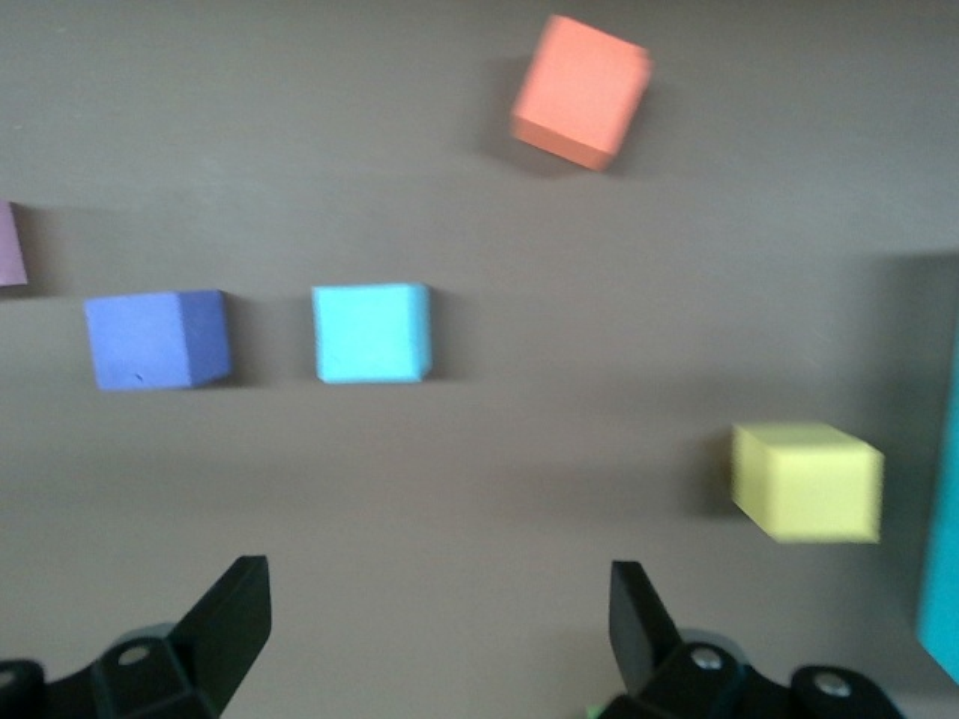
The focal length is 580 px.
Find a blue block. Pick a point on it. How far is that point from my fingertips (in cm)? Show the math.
Where the fingertips would meet: at (445, 572), depth ≈ 16.4 cm
Blue block: at (161, 340), depth ≈ 36.6 cm
Forward = object depth - fingertip depth = 36.6 - 16.4 = 20.2 cm
Right of the fingertips ≈ -19.4 cm
Down from the fingertips ≈ -7.3 cm
Total distance = √(forward² + right² + down²) = √(20.2² + (-19.4)² + (-7.3)²) = 28.9 cm
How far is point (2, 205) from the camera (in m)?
0.411
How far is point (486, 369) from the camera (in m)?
0.421
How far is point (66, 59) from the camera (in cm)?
40.1
